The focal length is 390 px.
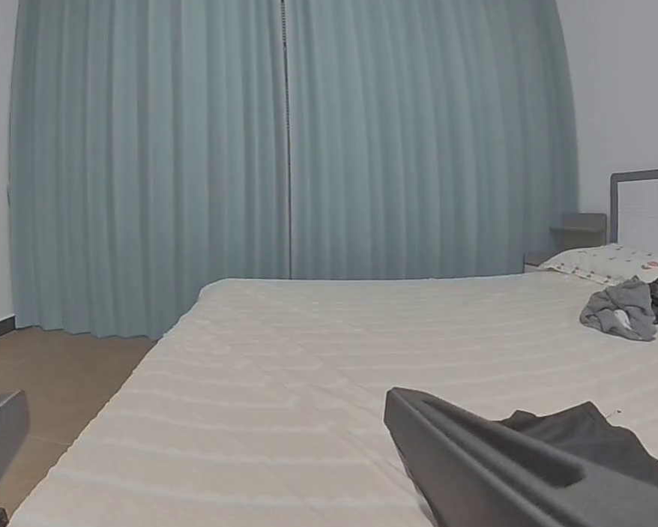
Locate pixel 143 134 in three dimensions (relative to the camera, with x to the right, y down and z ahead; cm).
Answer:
(-94.4, -67.1, 179.1)

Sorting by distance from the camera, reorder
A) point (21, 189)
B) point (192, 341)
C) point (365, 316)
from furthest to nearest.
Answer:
point (21, 189), point (365, 316), point (192, 341)

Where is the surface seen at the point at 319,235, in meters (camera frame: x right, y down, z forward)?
(-0.045, -0.138, 1.996)

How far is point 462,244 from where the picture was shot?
2120mm

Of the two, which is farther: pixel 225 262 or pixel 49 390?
pixel 225 262

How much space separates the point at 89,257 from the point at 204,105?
3.433 feet

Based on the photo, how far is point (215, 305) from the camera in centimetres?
121.3

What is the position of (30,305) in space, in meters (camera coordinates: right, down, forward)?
(-1.690, 0.302, 1.819)

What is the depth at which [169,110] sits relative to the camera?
178.6cm

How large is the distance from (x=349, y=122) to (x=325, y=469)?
1.77 meters

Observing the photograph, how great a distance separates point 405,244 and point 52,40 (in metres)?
2.31

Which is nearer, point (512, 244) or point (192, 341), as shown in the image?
point (192, 341)

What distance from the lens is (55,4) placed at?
1579 mm

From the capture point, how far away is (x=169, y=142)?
1810 millimetres

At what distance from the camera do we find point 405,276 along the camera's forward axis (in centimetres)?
209.1

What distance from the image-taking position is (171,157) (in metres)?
1.82

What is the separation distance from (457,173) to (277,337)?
152.0 centimetres

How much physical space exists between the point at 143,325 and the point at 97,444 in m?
1.67

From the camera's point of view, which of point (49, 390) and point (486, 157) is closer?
point (49, 390)

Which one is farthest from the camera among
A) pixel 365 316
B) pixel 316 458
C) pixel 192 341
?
pixel 365 316

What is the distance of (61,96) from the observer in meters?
1.68

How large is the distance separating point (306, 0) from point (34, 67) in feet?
5.35

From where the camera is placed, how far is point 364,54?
189.9 centimetres
